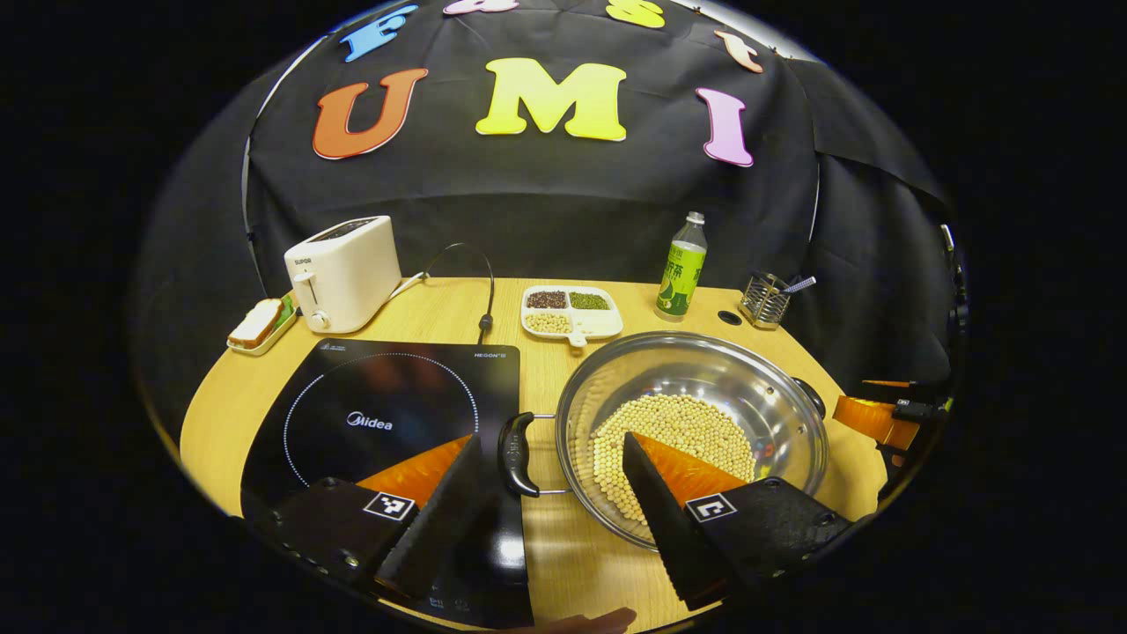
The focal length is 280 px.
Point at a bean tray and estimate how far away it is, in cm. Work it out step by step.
Pixel: (572, 313)
Opposite edges: (520, 316), (621, 316)
Size in pixels = 621 - 520 = 101 px
Physical size ≈ 15.0 cm
Distance from the camera = focal length * physical size / size in pixels = 280 * 15.0 / 101 = 41.6 cm
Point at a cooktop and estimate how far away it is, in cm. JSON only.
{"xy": [387, 414], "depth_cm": 19.3}
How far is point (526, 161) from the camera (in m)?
0.519
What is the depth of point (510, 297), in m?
0.481
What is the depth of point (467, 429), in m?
0.196
